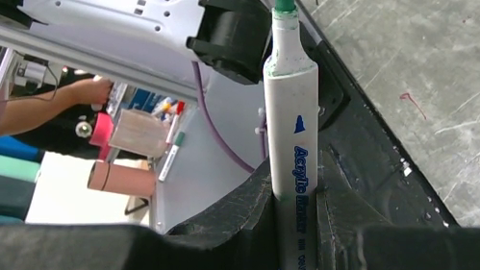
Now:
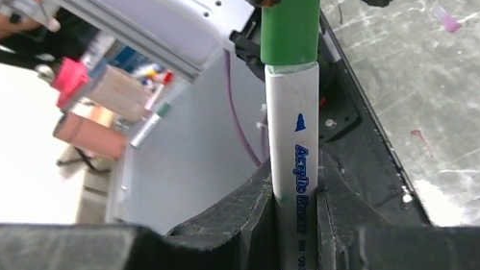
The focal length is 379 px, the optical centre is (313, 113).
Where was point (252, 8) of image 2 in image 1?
[203, 9]
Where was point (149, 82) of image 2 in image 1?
[166, 116]
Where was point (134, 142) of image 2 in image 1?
[160, 177]
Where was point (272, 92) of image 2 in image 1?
moved
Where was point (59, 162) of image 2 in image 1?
[125, 211]
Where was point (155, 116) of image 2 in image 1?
[174, 147]
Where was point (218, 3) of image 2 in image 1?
[167, 13]
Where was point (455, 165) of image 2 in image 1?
[451, 121]
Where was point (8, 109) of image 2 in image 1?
[72, 172]
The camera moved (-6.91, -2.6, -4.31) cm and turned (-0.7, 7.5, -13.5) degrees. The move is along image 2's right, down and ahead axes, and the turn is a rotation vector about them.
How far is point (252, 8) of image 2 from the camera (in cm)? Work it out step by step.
Same point in image 1: (203, 9)
Lens distortion: small
Corrected for the turn = (203, 9) rotated by (0.7, -7.5, 13.5) degrees = (177, -31)
Parallax in x = 177 - 252 = -75 px
Pixels from centre = 177 - 313 = -136 px
Depth = (focal length * move right - pixels from centre * move ahead) / parallax = (379 * (-6.91) - (-136) * (-4.31)) / (-75) = (-2618.89 - 586.16) / (-75) = -3205.05 / (-75) = 42.7 cm
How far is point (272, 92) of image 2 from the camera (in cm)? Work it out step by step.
Same point in image 1: it moved, so can't triangulate
Depth: about 9.2 cm
